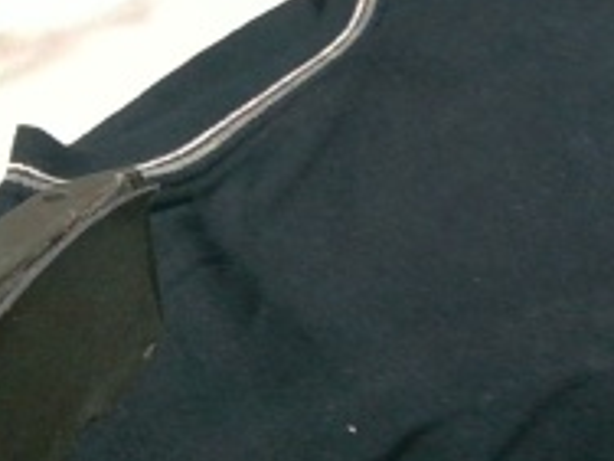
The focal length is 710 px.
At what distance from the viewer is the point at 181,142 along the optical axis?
25.7 centimetres

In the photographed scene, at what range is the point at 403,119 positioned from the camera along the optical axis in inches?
9.85

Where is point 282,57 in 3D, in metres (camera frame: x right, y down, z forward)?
(-0.009, -0.070, 0.288)

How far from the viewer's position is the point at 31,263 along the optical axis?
0.076m

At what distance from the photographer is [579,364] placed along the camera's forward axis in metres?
0.172

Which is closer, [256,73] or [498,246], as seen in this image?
[498,246]

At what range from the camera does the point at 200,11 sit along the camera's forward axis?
1.104ft

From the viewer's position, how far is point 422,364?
18.2 cm

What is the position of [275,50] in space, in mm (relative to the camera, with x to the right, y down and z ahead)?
(-12, -74, 296)

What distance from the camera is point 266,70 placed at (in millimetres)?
283

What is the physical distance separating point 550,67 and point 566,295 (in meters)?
0.106

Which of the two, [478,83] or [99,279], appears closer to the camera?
[99,279]

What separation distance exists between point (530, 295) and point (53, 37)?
254 mm

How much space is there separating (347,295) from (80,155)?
108mm

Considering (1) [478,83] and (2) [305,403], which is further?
(1) [478,83]

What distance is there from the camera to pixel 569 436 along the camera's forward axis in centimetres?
16.0

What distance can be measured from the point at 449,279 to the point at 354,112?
8.3 centimetres

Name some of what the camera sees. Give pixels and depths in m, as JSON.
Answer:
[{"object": "garment", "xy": [599, 207], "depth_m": 0.205}]
